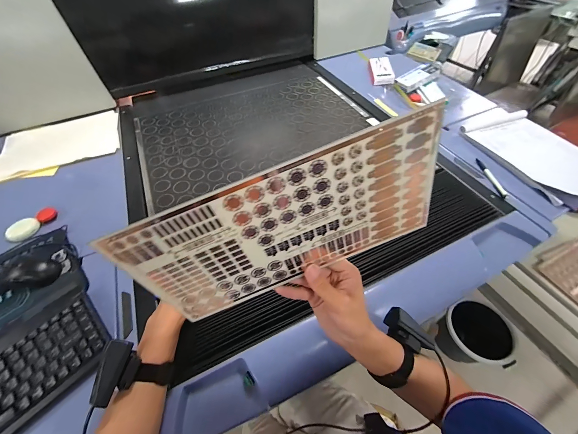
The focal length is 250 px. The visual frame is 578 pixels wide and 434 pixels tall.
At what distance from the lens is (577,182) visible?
22.90 inches

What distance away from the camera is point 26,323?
406 mm

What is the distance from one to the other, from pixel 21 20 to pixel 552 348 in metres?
1.985

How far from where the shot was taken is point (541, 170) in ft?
2.066

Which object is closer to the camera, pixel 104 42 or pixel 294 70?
pixel 294 70

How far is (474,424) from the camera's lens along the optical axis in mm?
290

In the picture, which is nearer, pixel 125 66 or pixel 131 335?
pixel 131 335

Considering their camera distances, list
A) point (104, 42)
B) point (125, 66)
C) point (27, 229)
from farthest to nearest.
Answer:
point (125, 66)
point (104, 42)
point (27, 229)

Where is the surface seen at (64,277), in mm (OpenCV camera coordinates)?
(-431, 117, 471)

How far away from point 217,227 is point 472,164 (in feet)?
2.263

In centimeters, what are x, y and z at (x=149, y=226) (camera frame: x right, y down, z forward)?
(-11.4, 0.8, 20.1)

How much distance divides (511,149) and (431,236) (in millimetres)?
420

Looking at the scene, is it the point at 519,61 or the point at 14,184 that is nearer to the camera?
the point at 14,184

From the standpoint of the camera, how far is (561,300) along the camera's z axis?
0.654 metres

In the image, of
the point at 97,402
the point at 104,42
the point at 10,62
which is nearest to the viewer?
the point at 97,402

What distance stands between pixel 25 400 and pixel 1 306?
205 millimetres

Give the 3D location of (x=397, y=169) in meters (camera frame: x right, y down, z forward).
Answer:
(0.105, -0.046, 0.239)

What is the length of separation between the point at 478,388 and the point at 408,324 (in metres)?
1.020

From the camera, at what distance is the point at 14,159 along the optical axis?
708mm

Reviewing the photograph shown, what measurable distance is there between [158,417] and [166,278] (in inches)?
8.91

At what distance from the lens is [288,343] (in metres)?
0.414

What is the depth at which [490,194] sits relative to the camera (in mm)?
566

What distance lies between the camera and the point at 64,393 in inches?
13.97
